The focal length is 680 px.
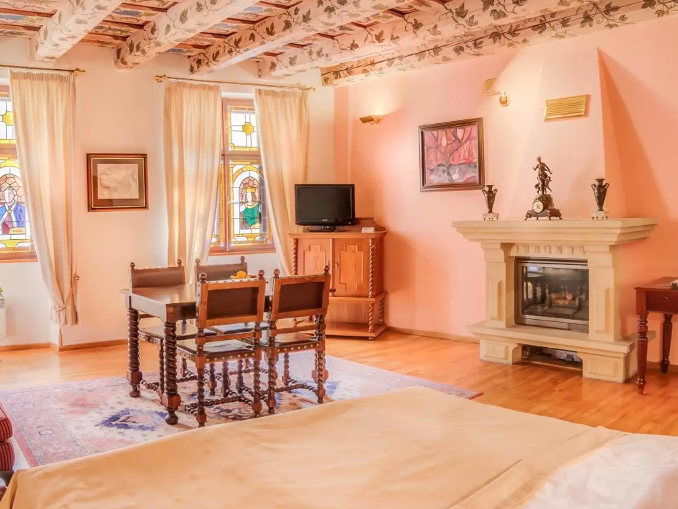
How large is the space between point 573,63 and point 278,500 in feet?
16.6

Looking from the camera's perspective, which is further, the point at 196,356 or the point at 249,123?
the point at 249,123

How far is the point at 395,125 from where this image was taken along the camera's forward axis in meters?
7.36

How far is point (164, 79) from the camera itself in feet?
22.8

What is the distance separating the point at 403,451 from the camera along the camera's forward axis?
79.9 inches

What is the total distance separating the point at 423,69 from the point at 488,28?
42.5 inches

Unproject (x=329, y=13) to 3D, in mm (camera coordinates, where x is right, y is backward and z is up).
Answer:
(-74, -5080, 1816)

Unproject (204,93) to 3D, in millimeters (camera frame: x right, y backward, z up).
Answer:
(-1428, -7143, 1704)

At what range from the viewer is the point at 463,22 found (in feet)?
17.7

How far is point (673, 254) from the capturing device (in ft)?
17.7

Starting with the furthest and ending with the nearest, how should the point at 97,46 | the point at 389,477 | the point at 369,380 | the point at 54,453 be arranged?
the point at 97,46, the point at 369,380, the point at 54,453, the point at 389,477

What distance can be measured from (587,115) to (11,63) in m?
5.17

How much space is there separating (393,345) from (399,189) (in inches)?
68.4

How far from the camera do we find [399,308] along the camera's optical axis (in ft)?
24.4

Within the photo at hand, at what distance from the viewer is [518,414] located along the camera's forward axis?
2.41 m

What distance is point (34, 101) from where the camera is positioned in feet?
20.6

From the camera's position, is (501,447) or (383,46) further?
(383,46)

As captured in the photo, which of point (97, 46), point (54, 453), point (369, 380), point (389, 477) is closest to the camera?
point (389, 477)

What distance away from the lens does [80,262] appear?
661 centimetres

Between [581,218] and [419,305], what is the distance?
2.22 meters

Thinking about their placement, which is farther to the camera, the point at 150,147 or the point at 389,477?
the point at 150,147

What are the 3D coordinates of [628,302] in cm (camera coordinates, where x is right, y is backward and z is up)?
(234, -550, -39)

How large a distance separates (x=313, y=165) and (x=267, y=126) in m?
0.75
